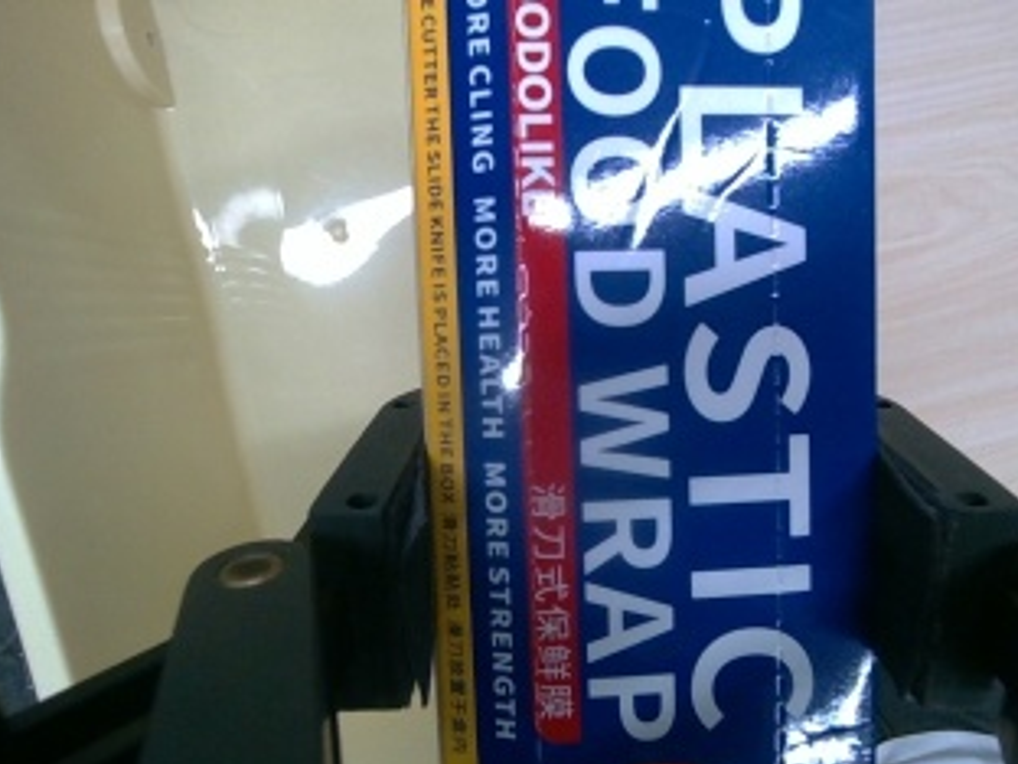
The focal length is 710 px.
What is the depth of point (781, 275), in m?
0.08
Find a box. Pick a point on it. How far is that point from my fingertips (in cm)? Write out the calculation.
Where the fingertips would meet: pixel (628, 439), depth ≈ 11.4 cm
Box: pixel (693, 328), depth ≈ 8.1 cm
Forward = object depth - fingertip depth = 8.1 - 11.4 = -3.3 cm
Right of the fingertips ≈ 0.5 cm
Down from the fingertips ≈ -1.5 cm
Total distance = sqrt(forward^2 + right^2 + down^2) = sqrt((-3.3)^2 + 0.5^2 + (-1.5)^2) = 3.7 cm
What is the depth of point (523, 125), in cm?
7.8
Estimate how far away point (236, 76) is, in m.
0.33
